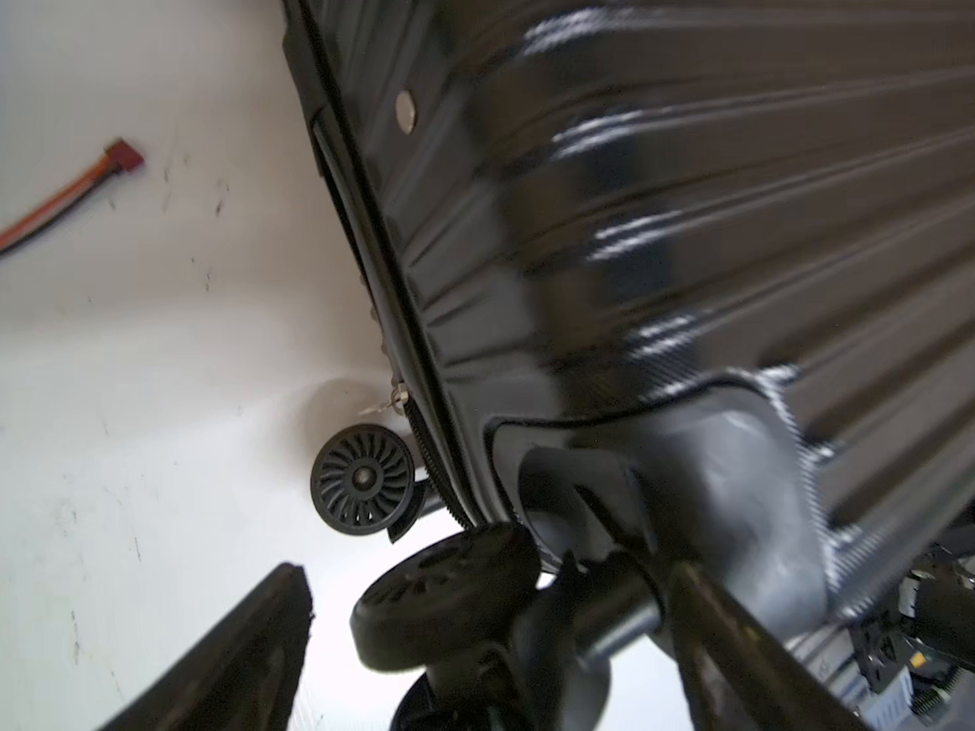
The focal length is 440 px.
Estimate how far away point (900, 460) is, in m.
0.115
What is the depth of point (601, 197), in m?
0.091
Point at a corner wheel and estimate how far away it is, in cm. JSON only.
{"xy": [449, 592], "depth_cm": 9.9}
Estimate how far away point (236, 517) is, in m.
0.235
